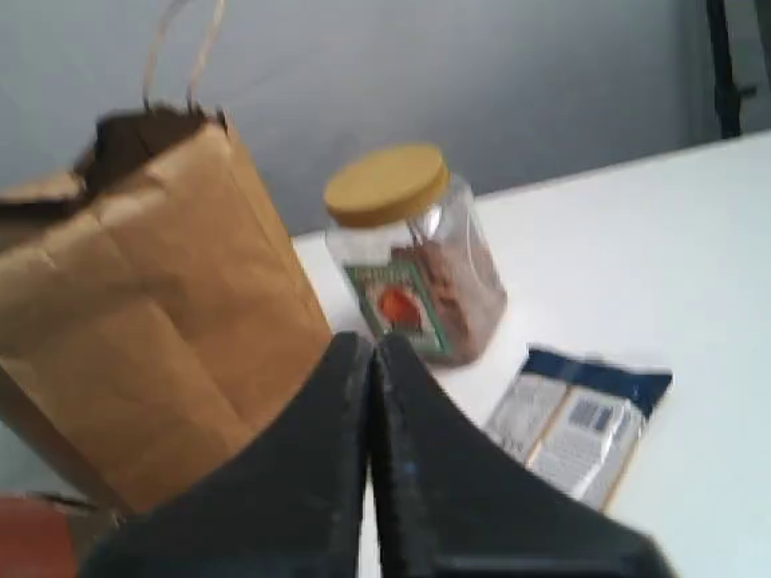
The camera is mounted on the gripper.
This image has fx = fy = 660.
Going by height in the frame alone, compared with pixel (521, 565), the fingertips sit higher.
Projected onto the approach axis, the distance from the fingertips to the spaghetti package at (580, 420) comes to 0.23 m.
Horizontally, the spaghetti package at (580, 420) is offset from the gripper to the right.
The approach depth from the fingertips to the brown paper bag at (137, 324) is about 0.19 m.
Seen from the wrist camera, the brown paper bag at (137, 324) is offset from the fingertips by 0.11 m to the left.
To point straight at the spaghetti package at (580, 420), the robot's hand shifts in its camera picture down.
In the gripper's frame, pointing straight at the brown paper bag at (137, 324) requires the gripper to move down.
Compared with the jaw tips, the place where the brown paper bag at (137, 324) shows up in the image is higher.
